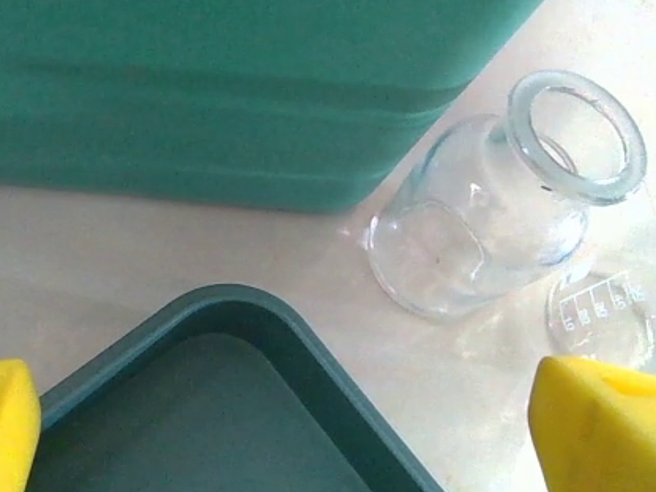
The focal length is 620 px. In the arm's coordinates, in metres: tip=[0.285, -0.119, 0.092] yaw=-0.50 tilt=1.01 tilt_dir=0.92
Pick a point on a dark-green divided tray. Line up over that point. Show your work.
Dark-green divided tray: at (218, 426)
Spot straight below the gripper: (217, 451)
Offset right in the picture ≈ 0.000 m
Offset up in the picture ≈ 0.006 m
Picture right, in the arm's axes = (cos(yaw), sin(yaw)) = (cos(-0.50), sin(-0.50)) = (0.878, -0.479)
Picture up, in the arm's axes = (-sin(yaw), cos(yaw)) = (0.479, 0.878)
Move = offset right × picture right + offset up × picture up = 0.000 × (0.878, -0.479) + 0.006 × (0.479, 0.878) = (0.003, 0.005) m
New position = tip + move = (0.285, -0.119) + (0.003, 0.005) = (0.288, -0.114) m
Length of the move = √(0.003² + 0.005²) = 0.006 m
Lined up before moving (within 0.02 m)? 0.006 < 0.02, so yes
